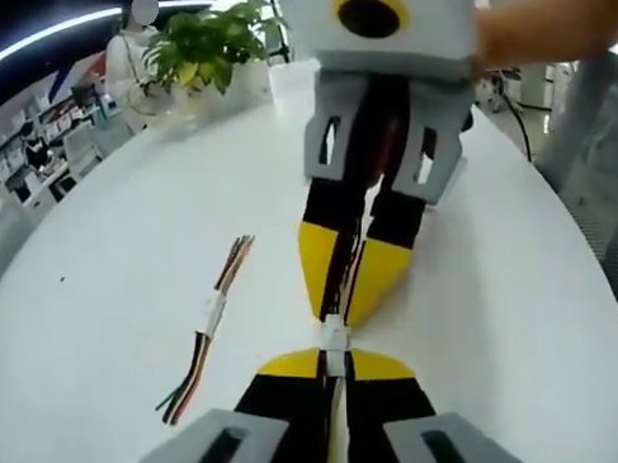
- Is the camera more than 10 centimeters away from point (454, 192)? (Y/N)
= Y.
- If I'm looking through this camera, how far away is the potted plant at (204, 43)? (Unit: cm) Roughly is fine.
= 47
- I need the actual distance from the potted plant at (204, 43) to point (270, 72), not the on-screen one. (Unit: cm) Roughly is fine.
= 84
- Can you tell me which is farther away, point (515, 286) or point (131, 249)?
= point (131, 249)
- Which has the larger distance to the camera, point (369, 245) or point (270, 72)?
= point (270, 72)
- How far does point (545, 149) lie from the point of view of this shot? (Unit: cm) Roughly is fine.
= 20
